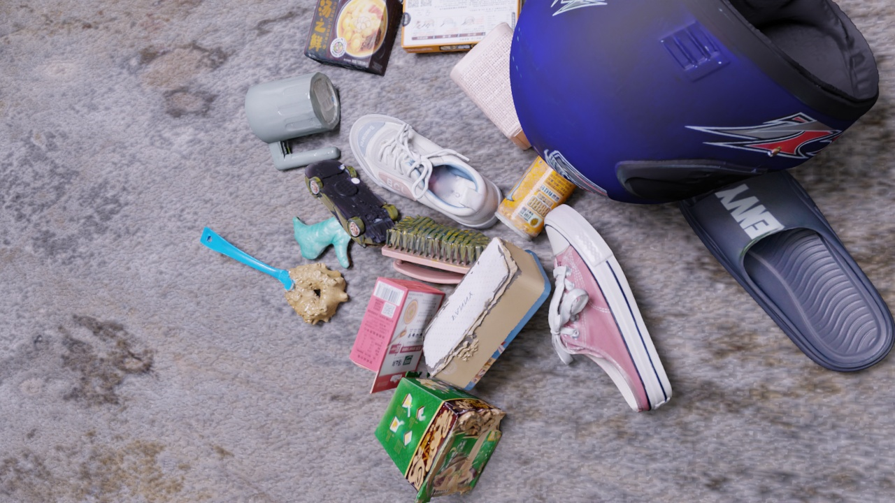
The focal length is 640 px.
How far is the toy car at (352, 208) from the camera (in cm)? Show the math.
Opposite edges: (306, 166), (385, 240)
Actual span across the view ≈ 14.3 cm
Span in pixels = sqrt((385 - 306)^2 + (240 - 166)^2) = 108 px
Depth = focal length * actual span / span in pixels = 640 * 14.3 / 108 = 84.7 cm
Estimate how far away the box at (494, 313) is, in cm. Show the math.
Opposite edges: (531, 252), (435, 378)
Actual span across the view ≈ 17.9 cm
Span in pixels = sqrt((531 - 435)^2 + (378 - 252)^2) = 158 px
Depth = focal length * actual span / span in pixels = 640 * 17.9 / 158 = 72.5 cm
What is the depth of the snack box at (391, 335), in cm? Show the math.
Opposite edges: (413, 280), (372, 393)
Actual span across the view ≈ 14.4 cm
Span in pixels = sqrt((413 - 372)^2 + (393 - 280)^2) = 120 px
Depth = focal length * actual span / span in pixels = 640 * 14.4 / 120 = 76.8 cm
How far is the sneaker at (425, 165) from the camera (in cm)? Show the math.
Opposite edges: (349, 131), (498, 206)
Actual span across the view ≈ 20.8 cm
Span in pixels = sqrt((498 - 349)^2 + (206 - 131)^2) = 167 px
Depth = focal length * actual span / span in pixels = 640 * 20.8 / 167 = 79.7 cm
